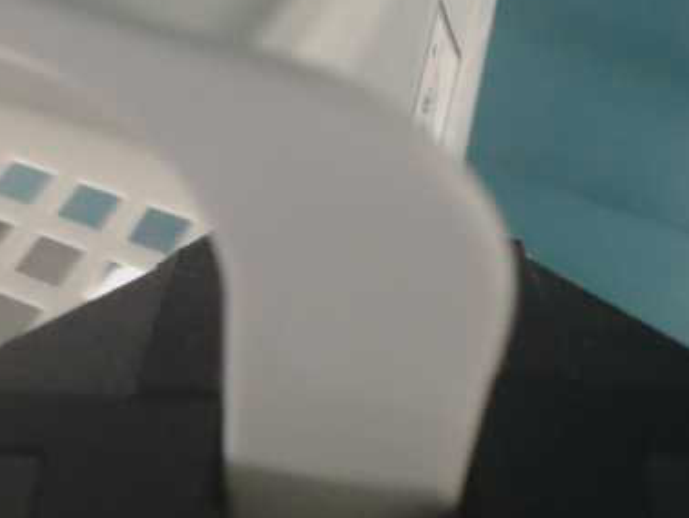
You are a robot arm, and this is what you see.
1. Please give distance of the spot at 673,261 from the spot at 542,61. Give it in centimetres.
around 12.1 cm
2. From the camera, how far is the spot at 673,205 in centimetres?
around 58.6 cm
3. How far off is the spot at 668,170 from whoever took this picture in centimetres?
around 57.9 cm
4. How far off is the spot at 547,155 from whoever took this picture in centimetres?
around 59.5 cm
5. In this picture, how far from the camera is the spot at 673,261 in centimetres?
around 59.9 cm
